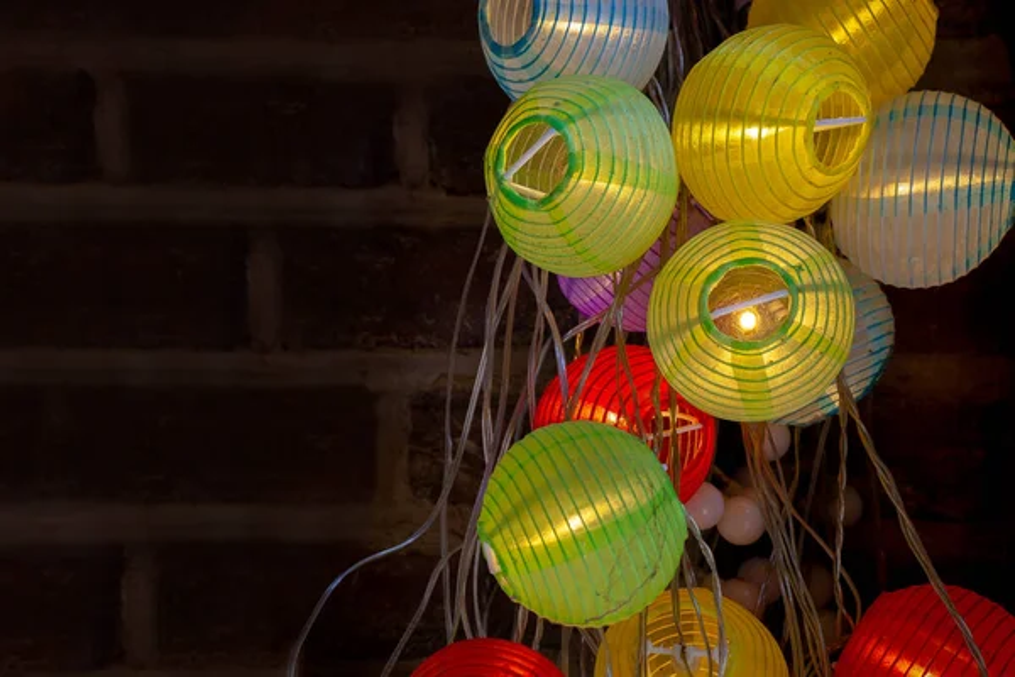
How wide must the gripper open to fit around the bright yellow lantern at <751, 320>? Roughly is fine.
Probably around 73 mm.
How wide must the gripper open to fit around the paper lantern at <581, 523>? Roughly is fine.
Probably around 73 mm.
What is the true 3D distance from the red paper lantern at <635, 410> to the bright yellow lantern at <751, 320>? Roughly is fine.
Approximately 56 mm.
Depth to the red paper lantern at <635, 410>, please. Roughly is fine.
The red paper lantern at <635, 410> sits about 626 mm away.
